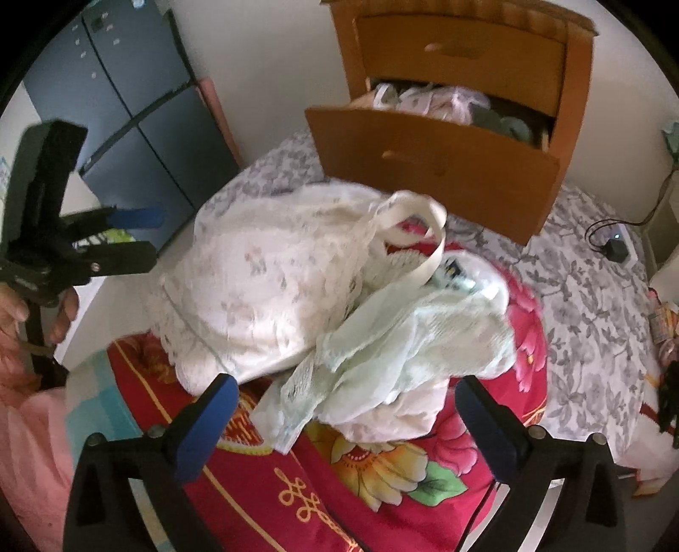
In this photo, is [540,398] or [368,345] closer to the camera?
[368,345]

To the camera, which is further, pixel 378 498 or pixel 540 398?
pixel 540 398

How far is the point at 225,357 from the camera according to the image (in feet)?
0.494

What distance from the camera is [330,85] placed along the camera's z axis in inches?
31.40

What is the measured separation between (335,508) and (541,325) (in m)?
0.259

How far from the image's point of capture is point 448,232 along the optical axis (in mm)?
491

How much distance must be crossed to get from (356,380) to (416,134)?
0.307 metres

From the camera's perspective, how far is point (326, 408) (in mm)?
160

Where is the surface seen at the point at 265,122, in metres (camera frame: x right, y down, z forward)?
(-0.449, -1.005, 1.189)

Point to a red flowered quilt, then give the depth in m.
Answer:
(382,467), 0.166 m

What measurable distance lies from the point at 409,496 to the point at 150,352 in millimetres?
255

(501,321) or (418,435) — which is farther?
(418,435)

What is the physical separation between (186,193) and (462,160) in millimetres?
1623

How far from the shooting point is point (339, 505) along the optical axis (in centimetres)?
14.4

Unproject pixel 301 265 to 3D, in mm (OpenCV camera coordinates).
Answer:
(-27, -21, 163)

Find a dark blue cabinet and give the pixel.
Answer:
(140, 106)

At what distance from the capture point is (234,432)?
12.7 cm

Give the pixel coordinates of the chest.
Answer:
(467, 64)

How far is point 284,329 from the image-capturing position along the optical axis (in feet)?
0.503

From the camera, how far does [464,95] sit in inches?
12.82
